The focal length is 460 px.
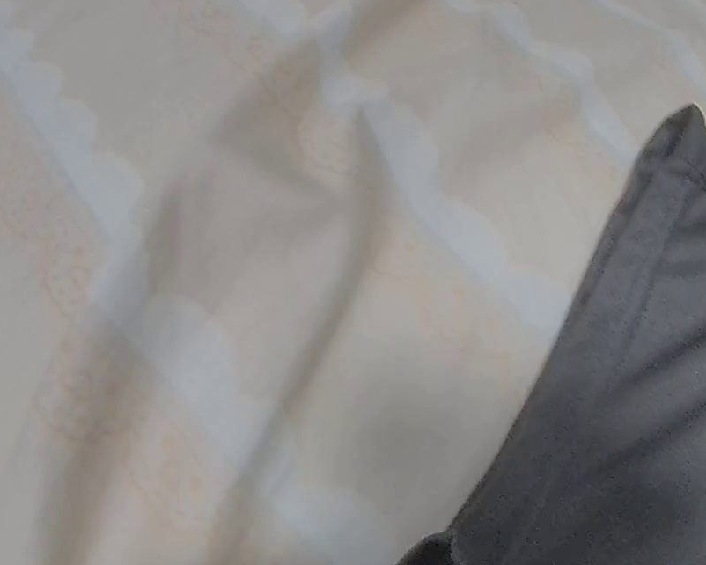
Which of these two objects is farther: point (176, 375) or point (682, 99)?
point (682, 99)

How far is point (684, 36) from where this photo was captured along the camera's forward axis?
17.9cm

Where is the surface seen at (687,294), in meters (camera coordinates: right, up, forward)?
(0.098, -0.001, 0.112)

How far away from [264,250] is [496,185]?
0.068m

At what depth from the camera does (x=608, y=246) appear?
12.1 centimetres

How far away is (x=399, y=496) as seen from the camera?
0.312 feet

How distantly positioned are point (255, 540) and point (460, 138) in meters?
0.118

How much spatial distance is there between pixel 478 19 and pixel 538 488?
0.522 feet

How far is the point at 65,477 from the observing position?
3.12 inches

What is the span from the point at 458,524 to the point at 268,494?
4.3 centimetres

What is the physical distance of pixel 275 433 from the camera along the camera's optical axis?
0.098 meters

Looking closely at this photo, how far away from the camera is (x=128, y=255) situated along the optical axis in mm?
86

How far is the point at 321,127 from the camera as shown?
11.7 centimetres

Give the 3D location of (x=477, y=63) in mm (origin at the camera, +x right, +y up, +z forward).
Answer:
(39, 74, 144)

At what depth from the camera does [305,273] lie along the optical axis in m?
0.109

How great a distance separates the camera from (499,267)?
0.390 ft

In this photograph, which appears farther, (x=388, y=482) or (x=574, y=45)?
(x=574, y=45)

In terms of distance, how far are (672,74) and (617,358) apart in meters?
0.146

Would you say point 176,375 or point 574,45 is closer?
point 176,375

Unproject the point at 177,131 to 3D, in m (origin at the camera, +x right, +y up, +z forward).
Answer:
(-0.050, 0.042, 0.128)

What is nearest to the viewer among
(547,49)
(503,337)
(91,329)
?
(91,329)

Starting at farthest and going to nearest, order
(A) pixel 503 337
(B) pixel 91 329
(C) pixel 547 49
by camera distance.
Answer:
(C) pixel 547 49 → (A) pixel 503 337 → (B) pixel 91 329

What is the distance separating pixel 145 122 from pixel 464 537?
0.450ft
